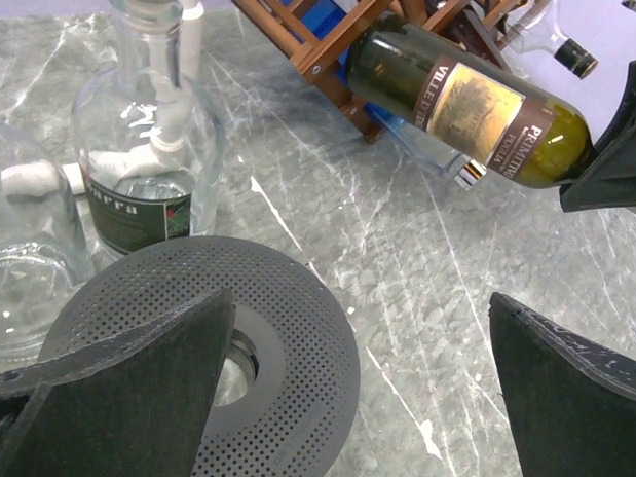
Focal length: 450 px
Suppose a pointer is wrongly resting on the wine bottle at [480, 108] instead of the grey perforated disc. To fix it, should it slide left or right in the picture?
left

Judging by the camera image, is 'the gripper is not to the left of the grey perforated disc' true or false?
true

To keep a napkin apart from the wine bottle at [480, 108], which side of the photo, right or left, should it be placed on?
left

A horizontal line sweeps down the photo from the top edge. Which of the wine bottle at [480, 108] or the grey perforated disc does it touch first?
the wine bottle

